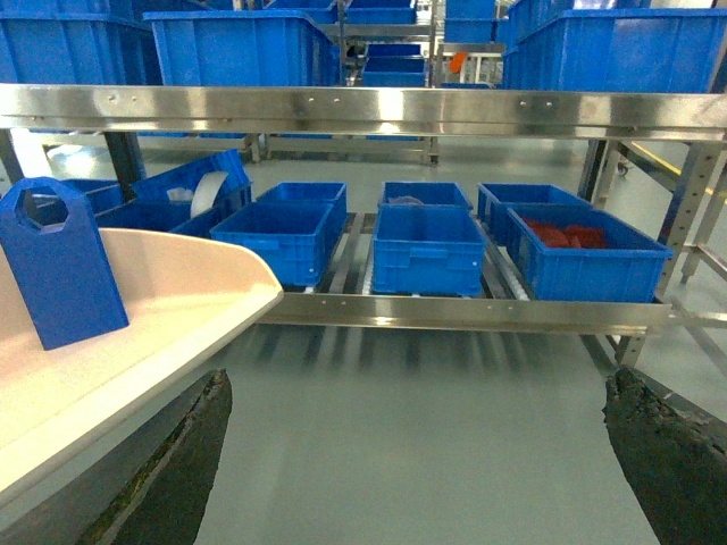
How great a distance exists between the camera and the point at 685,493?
75 mm

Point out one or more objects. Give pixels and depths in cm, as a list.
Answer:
- tray (149, 308): 29.5 cm

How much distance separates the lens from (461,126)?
104.1 cm

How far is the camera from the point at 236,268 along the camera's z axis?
0.300 metres

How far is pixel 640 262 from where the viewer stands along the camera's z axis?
1237mm

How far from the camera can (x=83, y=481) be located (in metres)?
0.066

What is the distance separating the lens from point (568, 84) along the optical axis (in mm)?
1017

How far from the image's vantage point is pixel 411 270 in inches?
52.33

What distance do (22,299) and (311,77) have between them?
3.176 feet

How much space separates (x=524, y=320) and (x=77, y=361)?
1222 mm

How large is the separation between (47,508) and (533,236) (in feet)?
4.615

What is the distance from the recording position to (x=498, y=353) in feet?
5.520

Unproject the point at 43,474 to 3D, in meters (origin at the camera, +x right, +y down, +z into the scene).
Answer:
(-0.126, 0.075, 0.174)

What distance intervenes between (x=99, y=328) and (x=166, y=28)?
964 mm

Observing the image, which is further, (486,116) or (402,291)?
(402,291)

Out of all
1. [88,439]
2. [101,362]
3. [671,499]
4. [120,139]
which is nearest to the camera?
[671,499]

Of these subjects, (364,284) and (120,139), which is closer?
(364,284)

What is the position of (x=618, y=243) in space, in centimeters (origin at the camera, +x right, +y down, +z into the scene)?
(79.6, -11.8, 144.5)
